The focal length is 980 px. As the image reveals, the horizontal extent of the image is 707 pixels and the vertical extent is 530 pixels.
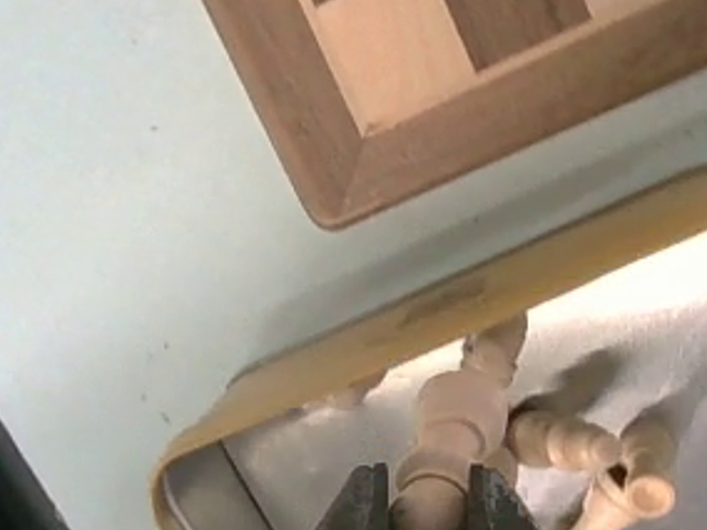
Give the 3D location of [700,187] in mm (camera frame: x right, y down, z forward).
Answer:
(88, -19, 242)

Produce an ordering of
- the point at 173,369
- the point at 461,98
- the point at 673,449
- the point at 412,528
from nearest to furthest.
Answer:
the point at 412,528 < the point at 461,98 < the point at 673,449 < the point at 173,369

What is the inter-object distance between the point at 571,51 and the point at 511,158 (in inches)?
1.62

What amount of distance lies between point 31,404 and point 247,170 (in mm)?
112

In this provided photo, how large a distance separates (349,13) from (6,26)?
0.11 m

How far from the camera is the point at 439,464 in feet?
0.48

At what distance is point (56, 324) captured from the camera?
317 millimetres

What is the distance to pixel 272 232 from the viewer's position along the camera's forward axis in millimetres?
292

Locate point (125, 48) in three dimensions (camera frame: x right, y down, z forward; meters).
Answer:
(-0.063, -0.060, 0.288)

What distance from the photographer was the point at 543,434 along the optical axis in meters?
0.26

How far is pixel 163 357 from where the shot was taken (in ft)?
1.02

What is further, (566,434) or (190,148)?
(190,148)

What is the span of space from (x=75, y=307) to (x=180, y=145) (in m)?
0.06

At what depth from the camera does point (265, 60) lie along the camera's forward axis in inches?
10.01

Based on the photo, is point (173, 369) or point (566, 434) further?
point (173, 369)

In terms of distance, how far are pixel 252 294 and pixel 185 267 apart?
0.072 ft

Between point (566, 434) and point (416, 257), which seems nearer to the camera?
point (566, 434)

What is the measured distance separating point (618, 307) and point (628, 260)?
0.06 metres

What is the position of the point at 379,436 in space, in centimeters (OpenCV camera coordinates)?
(0.8, 5.3, 29.6)

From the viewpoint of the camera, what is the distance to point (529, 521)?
113 mm

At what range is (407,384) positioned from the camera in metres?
0.29

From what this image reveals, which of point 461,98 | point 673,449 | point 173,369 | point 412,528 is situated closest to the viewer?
point 412,528

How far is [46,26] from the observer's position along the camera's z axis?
0.958ft
